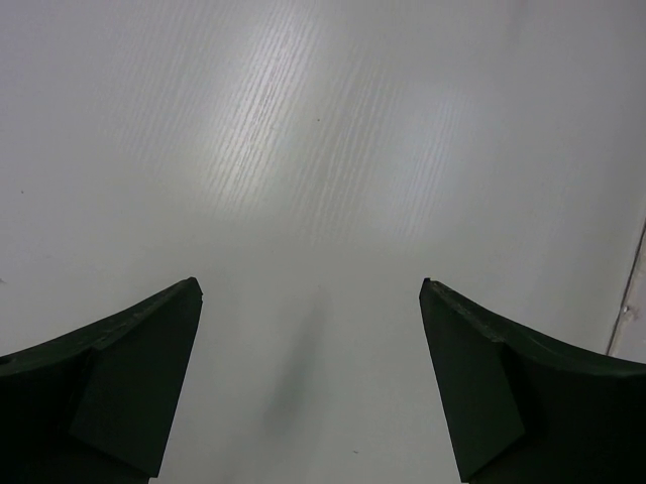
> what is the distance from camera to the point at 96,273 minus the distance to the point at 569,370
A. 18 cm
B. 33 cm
A
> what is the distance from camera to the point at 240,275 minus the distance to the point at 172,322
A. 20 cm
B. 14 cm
B
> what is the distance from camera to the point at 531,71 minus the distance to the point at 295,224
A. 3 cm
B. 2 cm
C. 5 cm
C
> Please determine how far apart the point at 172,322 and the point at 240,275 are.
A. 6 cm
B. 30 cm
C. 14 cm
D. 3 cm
C
